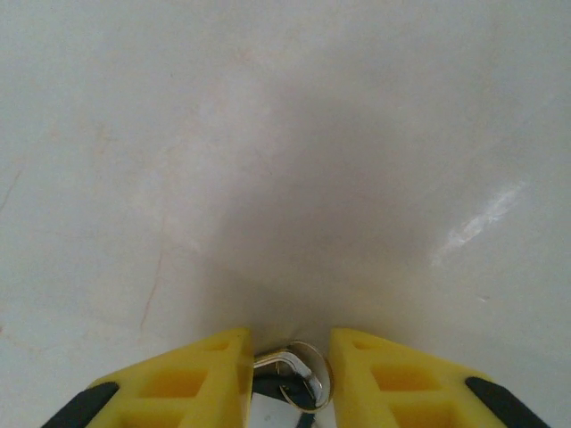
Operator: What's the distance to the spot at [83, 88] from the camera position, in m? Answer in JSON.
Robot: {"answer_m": 0.080}
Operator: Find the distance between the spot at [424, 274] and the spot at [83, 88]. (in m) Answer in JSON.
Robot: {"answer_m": 0.091}
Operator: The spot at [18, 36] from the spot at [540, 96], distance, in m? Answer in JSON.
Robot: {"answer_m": 0.113}
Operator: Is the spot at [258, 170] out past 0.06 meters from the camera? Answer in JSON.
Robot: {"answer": true}
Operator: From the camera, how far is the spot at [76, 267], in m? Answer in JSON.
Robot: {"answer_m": 0.094}
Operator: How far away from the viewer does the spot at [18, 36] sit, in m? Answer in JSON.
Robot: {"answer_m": 0.078}
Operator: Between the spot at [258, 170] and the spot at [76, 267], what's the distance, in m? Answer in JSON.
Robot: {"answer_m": 0.058}
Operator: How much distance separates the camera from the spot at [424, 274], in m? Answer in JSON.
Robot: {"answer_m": 0.084}
